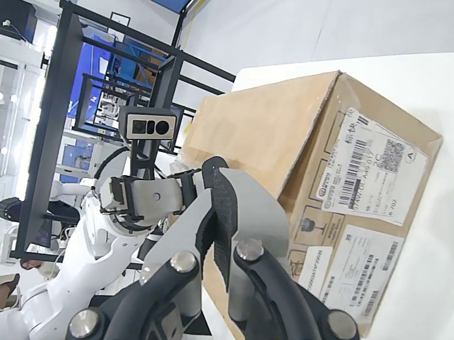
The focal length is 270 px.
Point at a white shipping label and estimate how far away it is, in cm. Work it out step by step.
Location: (372, 174)
Edge pixels: (357, 215), (389, 131)
Size in the image = sqrt((389 - 357)^2 + (215 - 131)^2) = 90 px
Actual size ≈ 8.2 cm
Depth = focal length * actual size / size in the image = 270 * 8.2 / 90 = 24.6 cm
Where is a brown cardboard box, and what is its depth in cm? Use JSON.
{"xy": [343, 158], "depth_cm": 22.1}
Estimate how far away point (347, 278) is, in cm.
25.6
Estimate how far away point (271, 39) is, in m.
1.870
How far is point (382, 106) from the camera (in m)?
0.224
